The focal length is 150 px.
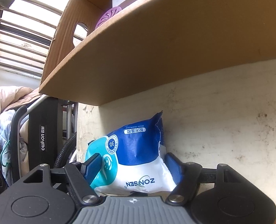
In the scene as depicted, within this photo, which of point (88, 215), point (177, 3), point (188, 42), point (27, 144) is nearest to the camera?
point (88, 215)

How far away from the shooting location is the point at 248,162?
103mm

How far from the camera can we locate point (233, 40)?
0.296ft

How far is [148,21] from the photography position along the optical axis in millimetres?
81

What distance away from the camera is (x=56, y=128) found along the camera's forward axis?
0.48m

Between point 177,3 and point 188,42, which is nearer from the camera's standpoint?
point 177,3

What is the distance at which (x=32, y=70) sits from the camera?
103.3cm

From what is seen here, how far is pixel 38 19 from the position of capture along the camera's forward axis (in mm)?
529

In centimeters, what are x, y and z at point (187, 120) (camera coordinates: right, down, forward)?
(5.4, 0.9, 15.4)

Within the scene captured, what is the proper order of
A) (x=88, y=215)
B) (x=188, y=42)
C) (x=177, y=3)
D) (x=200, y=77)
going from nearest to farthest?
(x=88, y=215) < (x=177, y=3) < (x=188, y=42) < (x=200, y=77)

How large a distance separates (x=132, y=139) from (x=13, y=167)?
1.434 ft

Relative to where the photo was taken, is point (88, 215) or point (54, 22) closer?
point (88, 215)

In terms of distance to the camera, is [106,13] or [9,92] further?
[9,92]

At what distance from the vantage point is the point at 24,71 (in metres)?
1.02

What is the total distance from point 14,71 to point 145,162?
4.900ft

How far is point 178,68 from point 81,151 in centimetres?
23.6

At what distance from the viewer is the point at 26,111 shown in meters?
0.38

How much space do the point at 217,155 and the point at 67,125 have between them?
54.8cm

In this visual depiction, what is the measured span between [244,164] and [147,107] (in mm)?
135

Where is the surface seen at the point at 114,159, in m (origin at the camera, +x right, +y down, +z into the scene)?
(-0.020, 0.040, 0.119)

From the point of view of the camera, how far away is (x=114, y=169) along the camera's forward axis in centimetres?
11.6

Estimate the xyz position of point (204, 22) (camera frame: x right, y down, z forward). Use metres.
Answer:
(0.046, -0.061, 0.077)

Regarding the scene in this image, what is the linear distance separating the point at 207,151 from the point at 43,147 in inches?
19.47
